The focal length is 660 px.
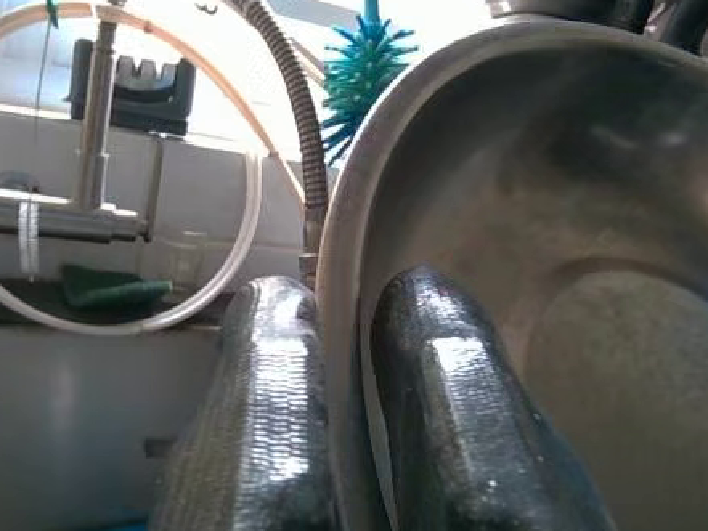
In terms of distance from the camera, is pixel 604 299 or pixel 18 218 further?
pixel 18 218

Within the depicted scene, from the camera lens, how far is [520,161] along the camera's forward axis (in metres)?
0.167

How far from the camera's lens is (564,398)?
0.157m

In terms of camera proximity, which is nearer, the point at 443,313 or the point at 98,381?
the point at 443,313

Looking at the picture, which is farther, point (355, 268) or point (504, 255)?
point (504, 255)

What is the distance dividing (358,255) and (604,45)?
10.0 cm

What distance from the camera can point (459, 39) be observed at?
5.36 inches

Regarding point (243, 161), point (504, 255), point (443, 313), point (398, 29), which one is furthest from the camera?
point (243, 161)

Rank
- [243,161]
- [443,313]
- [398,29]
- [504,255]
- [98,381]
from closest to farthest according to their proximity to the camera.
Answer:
1. [443,313]
2. [504,255]
3. [398,29]
4. [98,381]
5. [243,161]

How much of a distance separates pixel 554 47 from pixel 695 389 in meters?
0.097

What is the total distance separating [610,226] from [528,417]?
133mm

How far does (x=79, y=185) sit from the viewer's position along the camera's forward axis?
0.421 meters

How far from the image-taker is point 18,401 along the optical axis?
422 millimetres

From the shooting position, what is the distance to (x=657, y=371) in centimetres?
17.3

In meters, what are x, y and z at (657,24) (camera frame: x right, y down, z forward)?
(0.185, -0.147, 0.405)

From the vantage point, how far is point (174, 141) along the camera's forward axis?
1.536 ft

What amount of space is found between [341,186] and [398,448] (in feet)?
0.154

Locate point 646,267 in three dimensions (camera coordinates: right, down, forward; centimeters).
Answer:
(8.2, 0.1, 18.6)

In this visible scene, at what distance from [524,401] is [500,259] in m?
0.100

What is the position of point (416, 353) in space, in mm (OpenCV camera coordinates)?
(7, 11, 77)

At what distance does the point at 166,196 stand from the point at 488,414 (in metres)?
0.435

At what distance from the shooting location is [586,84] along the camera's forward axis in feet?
0.545

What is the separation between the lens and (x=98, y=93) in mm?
417
